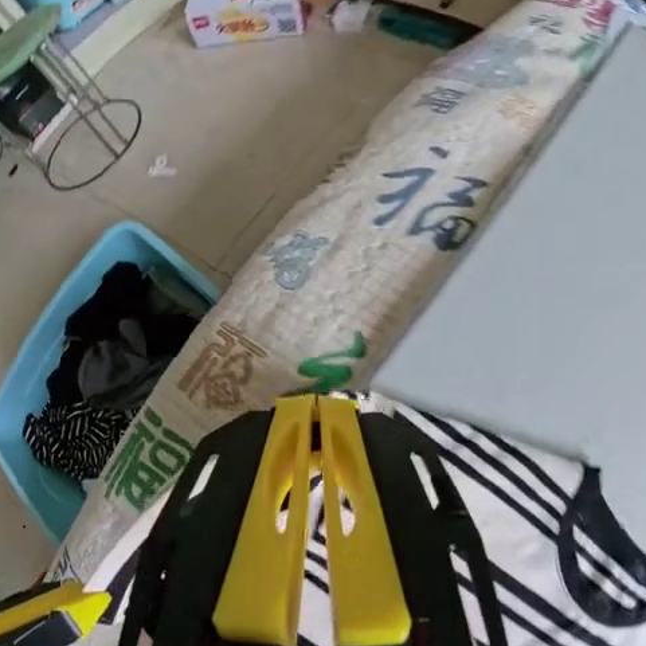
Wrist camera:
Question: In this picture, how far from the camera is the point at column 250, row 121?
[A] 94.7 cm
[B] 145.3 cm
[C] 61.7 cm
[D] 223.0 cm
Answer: [A]

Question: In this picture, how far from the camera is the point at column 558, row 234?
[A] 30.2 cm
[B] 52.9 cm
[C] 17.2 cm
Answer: [A]

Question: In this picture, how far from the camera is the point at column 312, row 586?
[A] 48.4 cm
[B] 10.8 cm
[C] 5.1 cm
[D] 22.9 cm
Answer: [D]

